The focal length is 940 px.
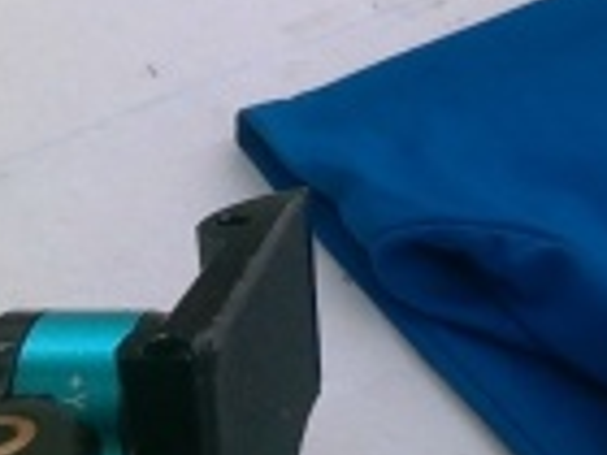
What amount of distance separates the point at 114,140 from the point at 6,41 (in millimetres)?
53

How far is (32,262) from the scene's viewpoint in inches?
8.47

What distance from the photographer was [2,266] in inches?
8.47

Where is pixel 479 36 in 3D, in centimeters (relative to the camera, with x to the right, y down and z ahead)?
(4.9, -5.3, 25.8)

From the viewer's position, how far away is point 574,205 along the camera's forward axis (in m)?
0.21

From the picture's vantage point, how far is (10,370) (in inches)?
3.36

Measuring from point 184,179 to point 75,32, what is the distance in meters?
0.07

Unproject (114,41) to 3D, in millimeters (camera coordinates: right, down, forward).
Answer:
(-49, -50, 269)

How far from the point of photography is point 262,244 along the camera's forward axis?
0.10 meters

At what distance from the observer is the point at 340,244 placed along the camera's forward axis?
0.685ft

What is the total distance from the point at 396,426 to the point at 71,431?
0.374 ft

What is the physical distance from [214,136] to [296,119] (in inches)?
0.81

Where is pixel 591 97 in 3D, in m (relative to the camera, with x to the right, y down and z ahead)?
(0.075, -0.034, 0.235)

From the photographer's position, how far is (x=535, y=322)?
180mm

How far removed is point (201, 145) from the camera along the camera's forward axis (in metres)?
0.24

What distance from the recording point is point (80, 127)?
9.63 inches
